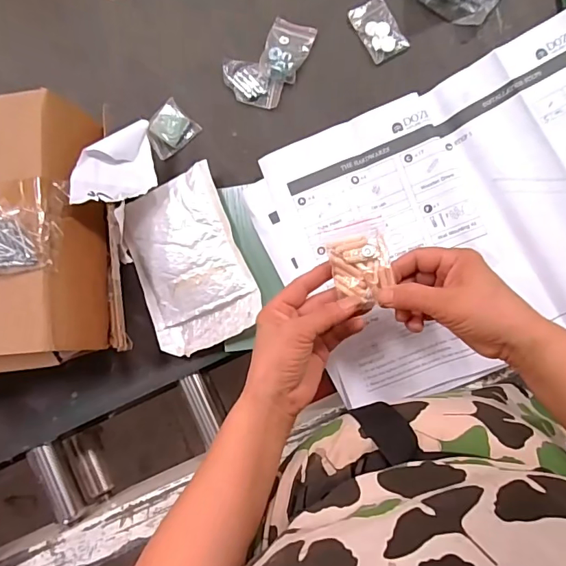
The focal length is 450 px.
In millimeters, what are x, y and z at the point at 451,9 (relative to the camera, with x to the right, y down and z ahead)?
(175, -285, 477)

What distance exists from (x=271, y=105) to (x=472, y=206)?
23.8 cm

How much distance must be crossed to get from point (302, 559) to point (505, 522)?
9.3cm

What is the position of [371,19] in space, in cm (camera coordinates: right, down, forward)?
(9.5, -28.1, 49.1)

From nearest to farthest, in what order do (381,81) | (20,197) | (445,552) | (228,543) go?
1. (445,552)
2. (228,543)
3. (20,197)
4. (381,81)

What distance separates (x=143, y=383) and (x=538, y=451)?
385 mm

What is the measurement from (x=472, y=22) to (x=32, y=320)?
51.7 centimetres

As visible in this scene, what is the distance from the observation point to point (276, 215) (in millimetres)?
474

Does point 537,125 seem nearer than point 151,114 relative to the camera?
Yes

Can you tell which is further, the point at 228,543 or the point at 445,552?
the point at 228,543

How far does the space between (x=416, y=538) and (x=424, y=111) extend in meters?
0.40

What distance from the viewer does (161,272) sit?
489 millimetres

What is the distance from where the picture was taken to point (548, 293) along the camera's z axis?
0.45 metres

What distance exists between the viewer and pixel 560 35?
17.74 inches

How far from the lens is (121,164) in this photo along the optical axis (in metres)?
0.46

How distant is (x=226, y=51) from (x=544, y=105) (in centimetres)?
33.4

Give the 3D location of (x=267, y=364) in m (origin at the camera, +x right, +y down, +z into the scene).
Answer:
(-0.012, 0.065, 0.357)

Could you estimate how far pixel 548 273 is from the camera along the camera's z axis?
1.464 feet

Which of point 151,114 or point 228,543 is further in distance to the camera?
point 151,114

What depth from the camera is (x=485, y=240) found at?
442 mm

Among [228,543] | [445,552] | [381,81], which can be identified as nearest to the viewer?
[445,552]

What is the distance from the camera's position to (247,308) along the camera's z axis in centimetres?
46.1

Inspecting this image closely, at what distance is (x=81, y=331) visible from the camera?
441mm
